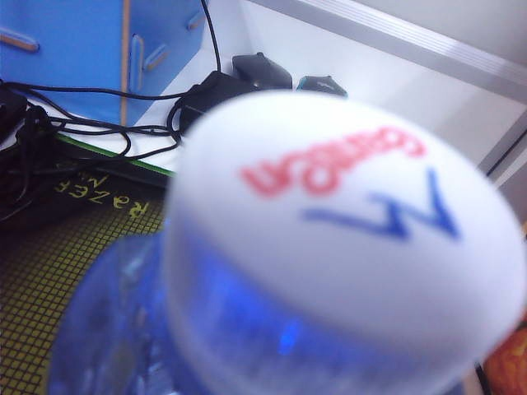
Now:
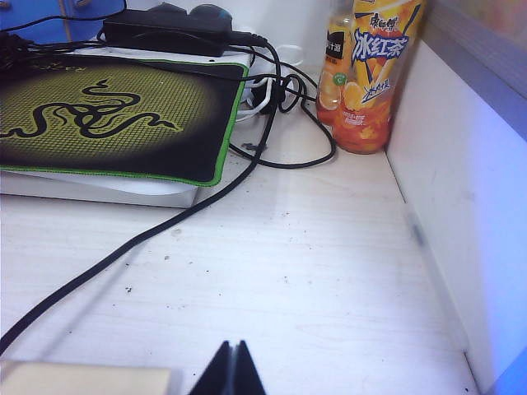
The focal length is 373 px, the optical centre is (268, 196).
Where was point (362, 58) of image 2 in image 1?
out of view
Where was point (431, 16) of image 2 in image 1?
out of view
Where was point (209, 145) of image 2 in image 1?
out of view
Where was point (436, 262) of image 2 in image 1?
out of view
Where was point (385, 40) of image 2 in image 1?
out of view
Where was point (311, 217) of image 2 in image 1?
out of view
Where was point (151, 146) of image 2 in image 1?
out of view
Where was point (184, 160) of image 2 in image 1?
out of view
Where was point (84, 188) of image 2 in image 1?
out of view
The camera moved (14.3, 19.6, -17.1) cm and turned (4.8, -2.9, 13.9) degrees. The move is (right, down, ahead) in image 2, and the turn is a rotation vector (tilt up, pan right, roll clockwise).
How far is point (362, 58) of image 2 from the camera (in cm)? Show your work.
Same point in image 1: out of view, so can't triangulate
Depth by eye: about 38.7 cm
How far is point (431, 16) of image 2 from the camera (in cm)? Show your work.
Same point in image 1: out of view, so can't triangulate
Depth by eye: about 35.9 cm
